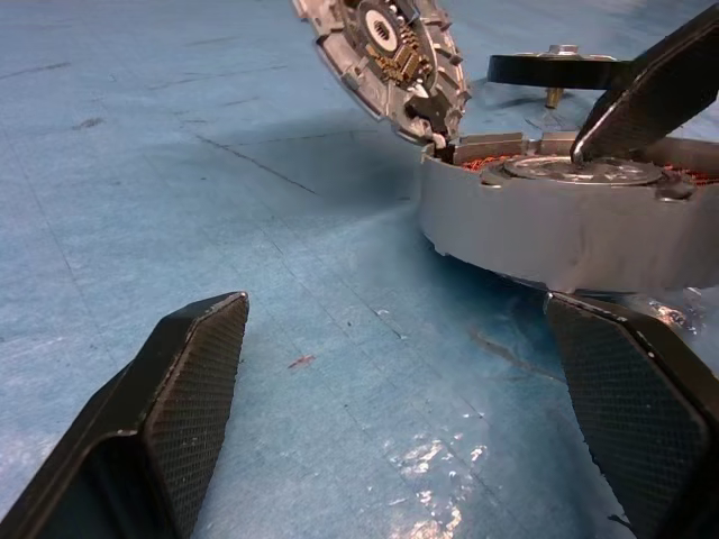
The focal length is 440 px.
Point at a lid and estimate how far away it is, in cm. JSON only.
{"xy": [670, 83], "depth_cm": 11.0}
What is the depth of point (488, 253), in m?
0.107
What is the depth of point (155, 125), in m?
0.187
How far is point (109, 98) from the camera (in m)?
0.199
